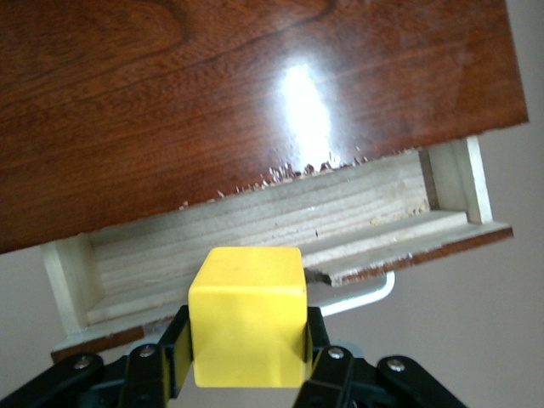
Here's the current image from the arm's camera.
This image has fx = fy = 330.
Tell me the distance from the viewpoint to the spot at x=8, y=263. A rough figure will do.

Approximately 14 inches

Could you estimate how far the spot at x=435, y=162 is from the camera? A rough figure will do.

Approximately 12 inches

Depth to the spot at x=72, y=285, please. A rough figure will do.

Approximately 9 inches

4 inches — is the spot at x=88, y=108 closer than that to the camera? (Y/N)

N

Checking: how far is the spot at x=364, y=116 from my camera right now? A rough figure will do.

Approximately 8 inches

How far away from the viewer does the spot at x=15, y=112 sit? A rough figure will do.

Approximately 7 inches

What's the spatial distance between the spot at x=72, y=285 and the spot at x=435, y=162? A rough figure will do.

Approximately 12 inches

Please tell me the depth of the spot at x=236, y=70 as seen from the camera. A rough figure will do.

Approximately 8 inches

